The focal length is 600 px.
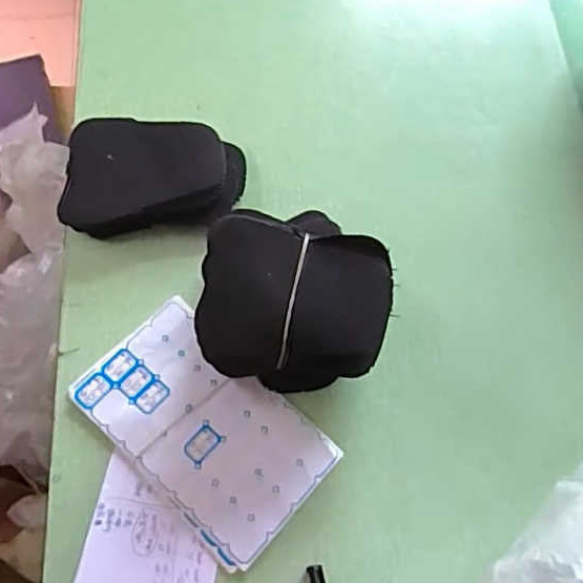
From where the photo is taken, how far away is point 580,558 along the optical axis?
333mm

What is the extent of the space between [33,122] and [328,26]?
40.1cm

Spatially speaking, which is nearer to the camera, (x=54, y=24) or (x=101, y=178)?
(x=101, y=178)

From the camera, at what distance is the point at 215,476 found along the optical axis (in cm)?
48.3

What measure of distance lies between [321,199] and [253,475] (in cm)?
26.2

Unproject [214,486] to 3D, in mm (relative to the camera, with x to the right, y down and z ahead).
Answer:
(-61, 155, 480)

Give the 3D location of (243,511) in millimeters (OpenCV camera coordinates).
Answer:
(-38, 172, 474)

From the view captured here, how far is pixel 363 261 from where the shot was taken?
45.6cm

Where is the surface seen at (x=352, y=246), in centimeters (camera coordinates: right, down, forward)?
(4.7, -3.5, 46.1)

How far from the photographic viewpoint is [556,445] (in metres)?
0.51

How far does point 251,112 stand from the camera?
2.049 ft

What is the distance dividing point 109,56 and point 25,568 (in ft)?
2.66

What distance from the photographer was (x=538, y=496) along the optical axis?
491 millimetres

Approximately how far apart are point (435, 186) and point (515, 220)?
8.4cm

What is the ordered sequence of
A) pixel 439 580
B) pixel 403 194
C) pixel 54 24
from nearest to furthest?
pixel 439 580 → pixel 403 194 → pixel 54 24

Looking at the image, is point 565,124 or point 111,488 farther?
point 565,124

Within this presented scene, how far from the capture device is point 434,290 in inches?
22.13

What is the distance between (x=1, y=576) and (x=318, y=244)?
3.058 ft

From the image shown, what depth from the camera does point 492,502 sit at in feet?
1.61

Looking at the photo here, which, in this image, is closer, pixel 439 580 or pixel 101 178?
pixel 439 580

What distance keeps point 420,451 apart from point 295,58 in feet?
1.41

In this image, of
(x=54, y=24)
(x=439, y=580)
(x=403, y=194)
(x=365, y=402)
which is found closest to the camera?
(x=439, y=580)

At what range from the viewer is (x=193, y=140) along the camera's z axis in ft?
1.88
